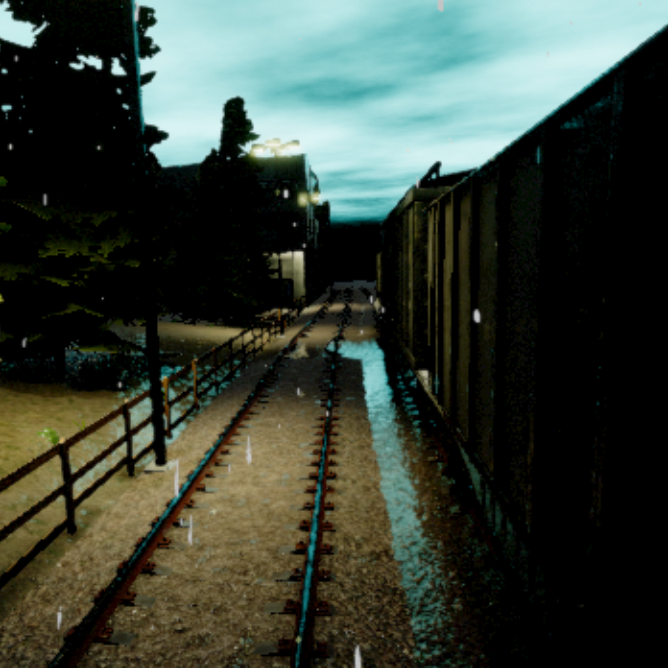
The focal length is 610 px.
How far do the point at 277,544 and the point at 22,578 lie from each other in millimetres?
3216

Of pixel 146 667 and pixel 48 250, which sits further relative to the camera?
pixel 48 250

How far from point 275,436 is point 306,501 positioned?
3.88 meters

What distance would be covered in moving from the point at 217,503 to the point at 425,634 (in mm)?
4083

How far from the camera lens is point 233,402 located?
16.5m

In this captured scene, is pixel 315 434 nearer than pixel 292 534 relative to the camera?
No

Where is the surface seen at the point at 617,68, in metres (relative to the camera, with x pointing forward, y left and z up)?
(3.18, -1.24, 1.19)

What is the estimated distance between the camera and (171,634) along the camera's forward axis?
5.66 m

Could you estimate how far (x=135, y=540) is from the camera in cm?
769

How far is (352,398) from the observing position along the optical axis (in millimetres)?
17001

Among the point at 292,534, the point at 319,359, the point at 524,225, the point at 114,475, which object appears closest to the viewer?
the point at 524,225

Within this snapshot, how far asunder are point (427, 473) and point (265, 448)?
3273mm

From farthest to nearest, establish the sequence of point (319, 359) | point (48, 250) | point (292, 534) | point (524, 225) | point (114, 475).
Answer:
1. point (319, 359)
2. point (48, 250)
3. point (114, 475)
4. point (292, 534)
5. point (524, 225)

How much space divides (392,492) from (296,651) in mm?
4923

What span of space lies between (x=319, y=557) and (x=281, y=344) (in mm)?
22754

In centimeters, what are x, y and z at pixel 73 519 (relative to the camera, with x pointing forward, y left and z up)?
(823, 376, -270)

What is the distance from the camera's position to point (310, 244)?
7391 centimetres

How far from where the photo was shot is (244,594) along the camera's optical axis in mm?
6479

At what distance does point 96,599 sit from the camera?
20.1 feet

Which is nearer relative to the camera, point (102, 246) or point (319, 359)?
point (102, 246)

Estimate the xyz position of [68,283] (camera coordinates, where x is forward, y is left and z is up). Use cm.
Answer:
(1588, 724, 137)

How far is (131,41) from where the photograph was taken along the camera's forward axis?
10215mm

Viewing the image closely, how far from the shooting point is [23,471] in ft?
23.2
